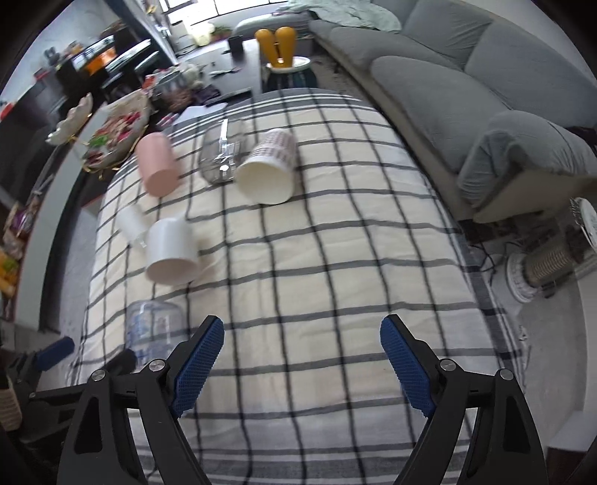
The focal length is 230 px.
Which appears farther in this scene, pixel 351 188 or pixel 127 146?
pixel 127 146

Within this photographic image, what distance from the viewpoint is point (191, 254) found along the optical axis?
23.0cm

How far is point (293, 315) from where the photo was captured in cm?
23.7

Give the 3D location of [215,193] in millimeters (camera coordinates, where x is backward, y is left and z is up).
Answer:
(-311, 126, 92)

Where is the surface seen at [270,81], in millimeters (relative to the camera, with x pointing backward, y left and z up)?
(-1061, 185, 1038)

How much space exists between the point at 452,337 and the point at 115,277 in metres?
0.47

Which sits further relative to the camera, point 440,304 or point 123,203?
point 123,203

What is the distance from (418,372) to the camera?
70 mm

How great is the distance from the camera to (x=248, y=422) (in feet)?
0.64

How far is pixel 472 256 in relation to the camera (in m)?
0.23

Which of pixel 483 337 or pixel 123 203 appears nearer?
pixel 483 337

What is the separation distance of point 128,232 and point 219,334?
26.2 cm

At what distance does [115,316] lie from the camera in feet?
0.82

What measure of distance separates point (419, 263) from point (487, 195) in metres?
0.41

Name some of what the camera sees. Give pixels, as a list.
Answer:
- grey sofa (485, 93)
- snack table (112, 127)

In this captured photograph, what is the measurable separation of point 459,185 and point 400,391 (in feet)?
1.82

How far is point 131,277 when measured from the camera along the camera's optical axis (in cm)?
27.1

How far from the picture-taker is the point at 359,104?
0.37 meters
